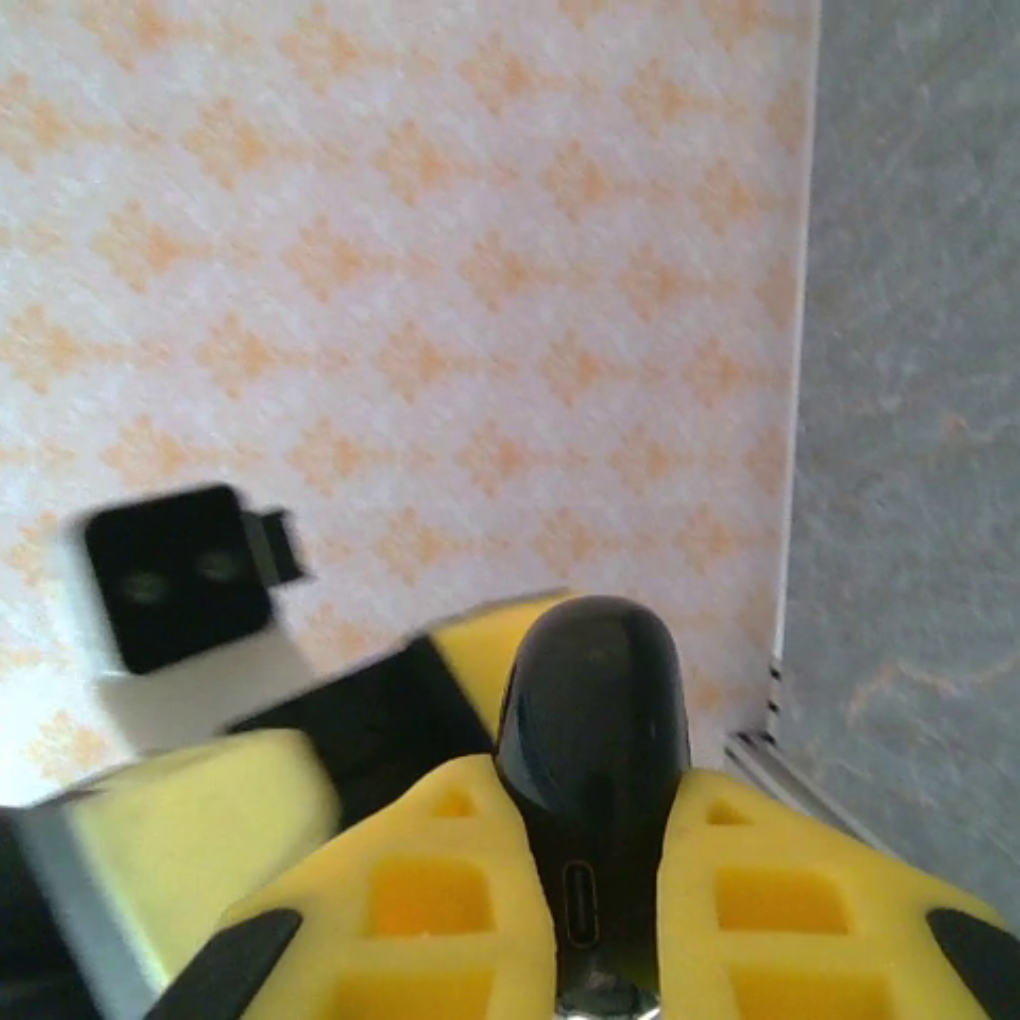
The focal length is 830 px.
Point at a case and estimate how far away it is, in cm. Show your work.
Location: (591, 746)
Endpoints: (511, 795), (665, 816)
Size in the image = sqrt((665 - 511)**2 + (816 - 795)**2) = 155 px
Physical size ~ 1.6 cm
Depth = focal length * physical size / size in the image = 830 * 1.6 / 155 = 8.6 cm
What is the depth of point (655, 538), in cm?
70.7
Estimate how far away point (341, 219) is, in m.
0.597
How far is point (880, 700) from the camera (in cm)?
53.4
